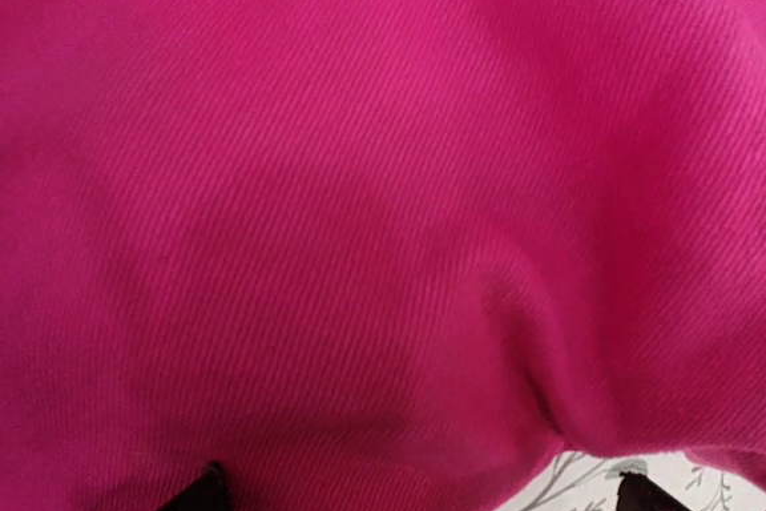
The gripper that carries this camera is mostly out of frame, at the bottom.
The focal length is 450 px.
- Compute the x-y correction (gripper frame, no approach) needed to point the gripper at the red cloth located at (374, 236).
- You'd move 0.010 metres left and 0.056 metres up.
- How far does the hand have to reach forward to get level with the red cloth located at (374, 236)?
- About 0.022 metres, forward only.
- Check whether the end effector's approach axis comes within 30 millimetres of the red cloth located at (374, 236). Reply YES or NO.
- NO.
